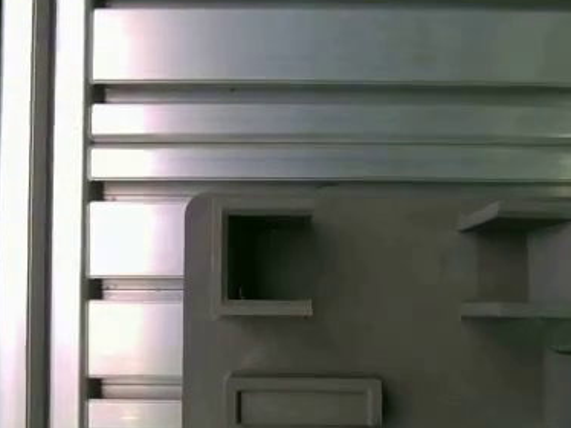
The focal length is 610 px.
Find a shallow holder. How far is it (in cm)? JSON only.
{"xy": [535, 248], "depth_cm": 23.1}
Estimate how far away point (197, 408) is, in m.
0.236
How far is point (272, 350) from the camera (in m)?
0.237
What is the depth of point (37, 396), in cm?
24.6
